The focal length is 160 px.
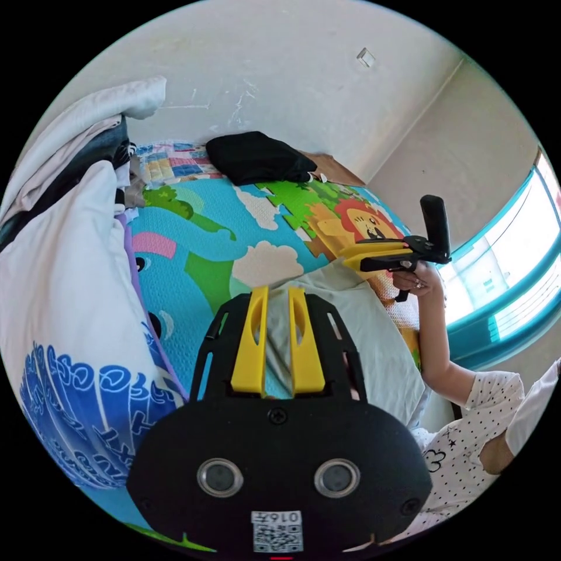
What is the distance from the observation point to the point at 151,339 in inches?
4.32

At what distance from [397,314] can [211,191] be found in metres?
0.61

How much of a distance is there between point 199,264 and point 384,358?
1.326 feet

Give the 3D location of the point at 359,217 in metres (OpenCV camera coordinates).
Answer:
(0.316, -0.280, 0.593)

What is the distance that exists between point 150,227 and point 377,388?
1.811 ft

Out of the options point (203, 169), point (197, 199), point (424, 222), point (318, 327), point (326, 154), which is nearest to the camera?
point (318, 327)

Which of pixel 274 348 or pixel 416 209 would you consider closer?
pixel 274 348

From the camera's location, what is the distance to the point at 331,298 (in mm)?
289

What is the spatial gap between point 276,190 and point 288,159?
0.13m

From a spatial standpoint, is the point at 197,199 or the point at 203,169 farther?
the point at 203,169

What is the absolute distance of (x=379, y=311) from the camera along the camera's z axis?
0.33 metres

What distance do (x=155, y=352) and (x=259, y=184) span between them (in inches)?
20.35

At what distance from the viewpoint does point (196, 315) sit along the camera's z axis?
0.23 meters

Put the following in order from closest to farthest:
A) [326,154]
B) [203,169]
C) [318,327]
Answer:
1. [318,327]
2. [203,169]
3. [326,154]

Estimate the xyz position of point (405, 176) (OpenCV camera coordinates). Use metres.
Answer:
(1.401, -1.232, 1.290)

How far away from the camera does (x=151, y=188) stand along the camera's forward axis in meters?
0.31

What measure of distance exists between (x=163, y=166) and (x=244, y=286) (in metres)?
0.52

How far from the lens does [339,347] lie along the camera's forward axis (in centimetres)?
7.5

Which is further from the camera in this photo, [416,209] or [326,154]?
[416,209]

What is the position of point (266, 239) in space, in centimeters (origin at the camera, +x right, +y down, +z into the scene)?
(-3.5, -10.2, 35.3)

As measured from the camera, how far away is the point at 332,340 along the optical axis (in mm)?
79

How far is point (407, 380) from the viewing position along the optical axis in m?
0.27

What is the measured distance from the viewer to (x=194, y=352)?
0.20m
